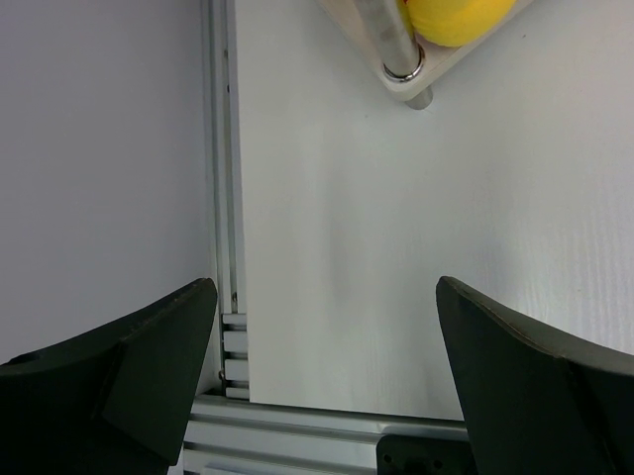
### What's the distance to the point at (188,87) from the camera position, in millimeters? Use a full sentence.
The point at (188,87) appears at a camera distance of 453 mm.

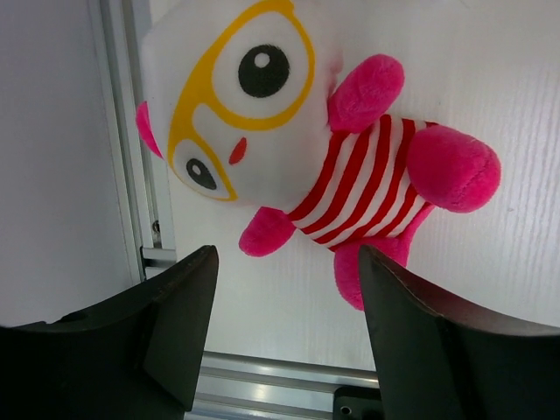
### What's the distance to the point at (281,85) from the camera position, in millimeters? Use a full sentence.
The point at (281,85) appears at a camera distance of 138 mm.

